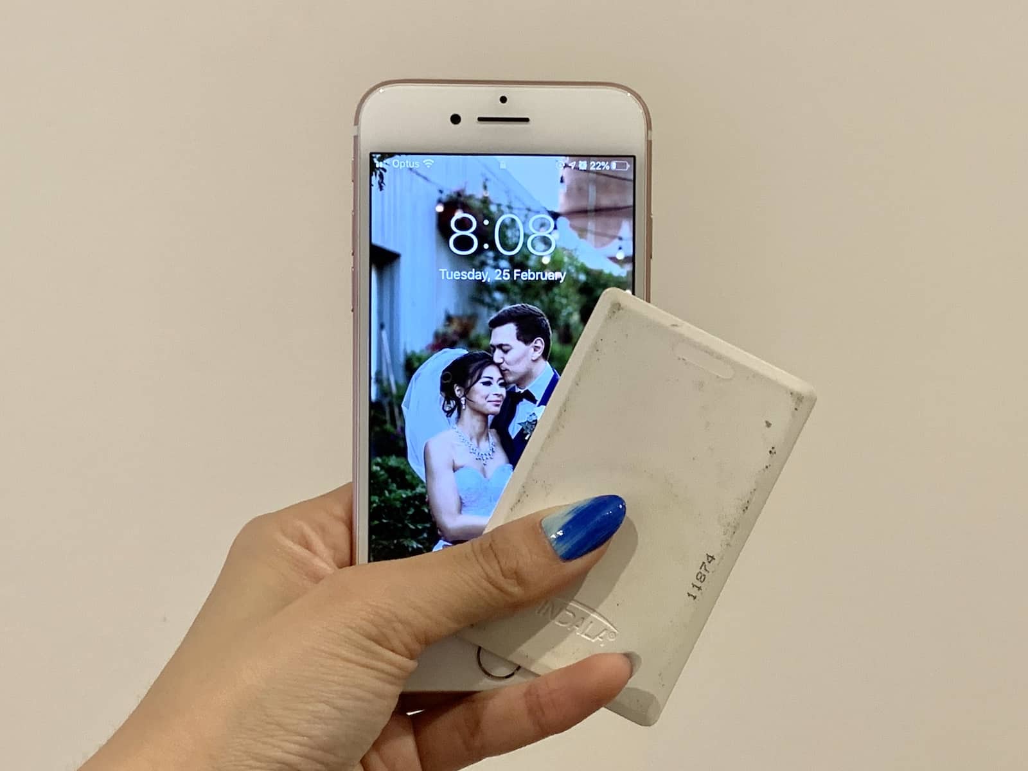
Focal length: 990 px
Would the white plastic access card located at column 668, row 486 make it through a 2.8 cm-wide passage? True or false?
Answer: false
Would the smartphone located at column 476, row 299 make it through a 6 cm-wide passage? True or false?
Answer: false
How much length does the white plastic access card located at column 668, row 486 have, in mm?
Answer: It measures roughly 83 mm.
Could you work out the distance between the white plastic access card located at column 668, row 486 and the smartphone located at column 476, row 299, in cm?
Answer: Around 6.8 cm.
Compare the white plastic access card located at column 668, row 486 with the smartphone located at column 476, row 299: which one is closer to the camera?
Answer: The nearer one is the white plastic access card.
